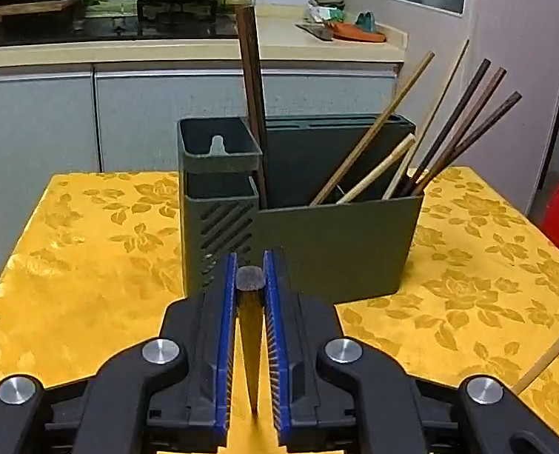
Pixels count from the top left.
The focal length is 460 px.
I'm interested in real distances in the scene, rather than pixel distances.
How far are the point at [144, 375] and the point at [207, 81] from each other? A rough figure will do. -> 1004mm
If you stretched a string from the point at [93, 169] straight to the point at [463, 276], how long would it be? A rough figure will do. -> 900mm
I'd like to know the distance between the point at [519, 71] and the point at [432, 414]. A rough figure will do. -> 1002mm
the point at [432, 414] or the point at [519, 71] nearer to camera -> The point at [432, 414]
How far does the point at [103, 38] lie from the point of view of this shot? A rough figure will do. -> 956mm
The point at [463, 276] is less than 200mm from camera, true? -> No
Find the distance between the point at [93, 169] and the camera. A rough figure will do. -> 1058mm
